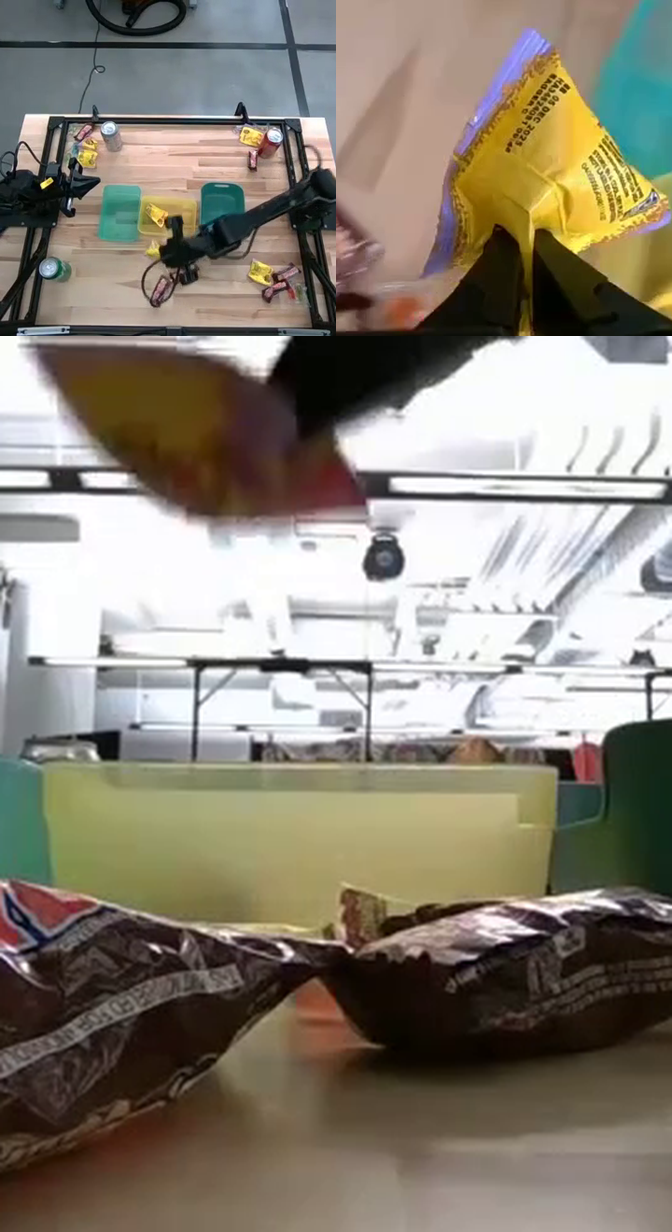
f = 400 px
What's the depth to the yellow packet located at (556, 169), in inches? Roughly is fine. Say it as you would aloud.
Four inches
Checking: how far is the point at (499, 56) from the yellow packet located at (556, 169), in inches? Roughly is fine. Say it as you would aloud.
Eight inches
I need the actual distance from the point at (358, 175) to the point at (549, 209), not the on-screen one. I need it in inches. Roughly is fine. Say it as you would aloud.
Seven inches
